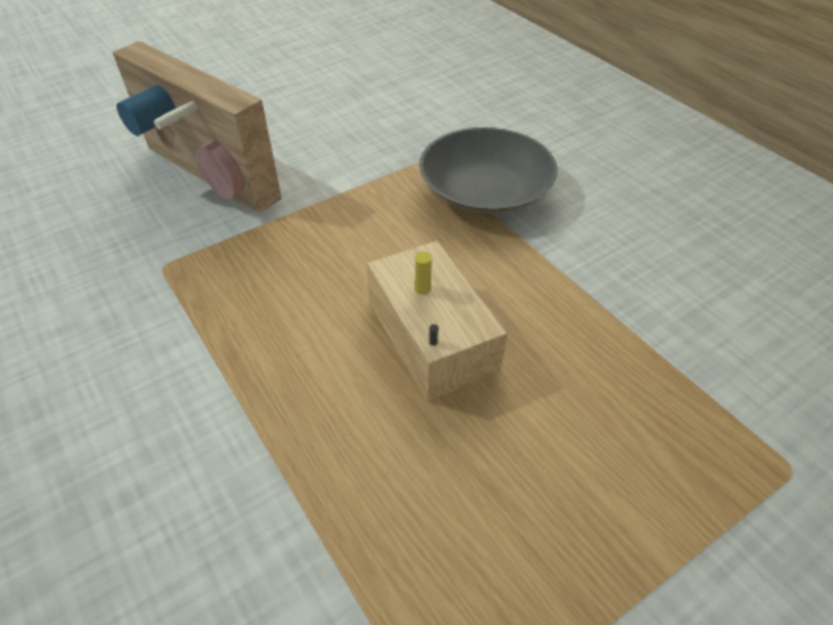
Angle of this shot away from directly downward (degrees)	43
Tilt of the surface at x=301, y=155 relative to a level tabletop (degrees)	0
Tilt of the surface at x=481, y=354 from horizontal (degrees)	90
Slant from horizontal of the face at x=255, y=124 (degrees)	90
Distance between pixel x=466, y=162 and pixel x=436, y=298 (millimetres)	193
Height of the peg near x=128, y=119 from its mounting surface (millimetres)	33
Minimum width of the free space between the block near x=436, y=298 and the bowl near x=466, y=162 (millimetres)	59
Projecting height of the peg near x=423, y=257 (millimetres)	26
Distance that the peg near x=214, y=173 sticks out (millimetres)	11
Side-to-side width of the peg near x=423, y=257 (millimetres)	10
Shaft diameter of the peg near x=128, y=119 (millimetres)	26
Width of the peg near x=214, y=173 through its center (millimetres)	42
